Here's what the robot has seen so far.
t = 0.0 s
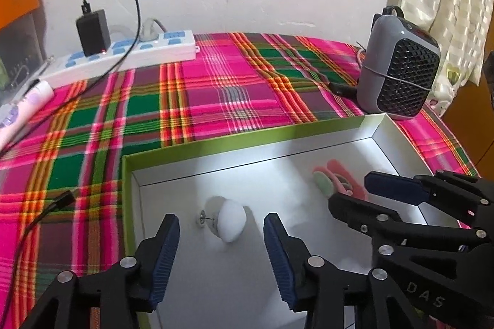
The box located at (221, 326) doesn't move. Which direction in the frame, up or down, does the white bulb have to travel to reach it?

down

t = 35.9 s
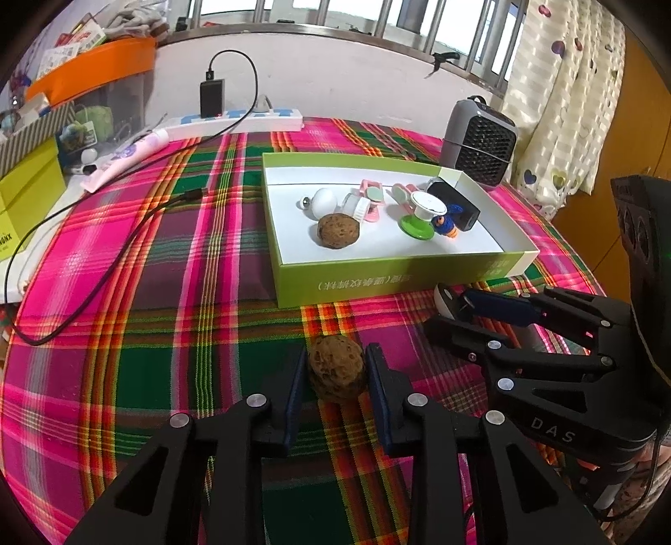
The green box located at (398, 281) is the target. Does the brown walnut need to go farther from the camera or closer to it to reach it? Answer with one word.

farther

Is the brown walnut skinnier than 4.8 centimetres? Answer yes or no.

yes

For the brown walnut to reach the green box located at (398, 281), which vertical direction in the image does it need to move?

up

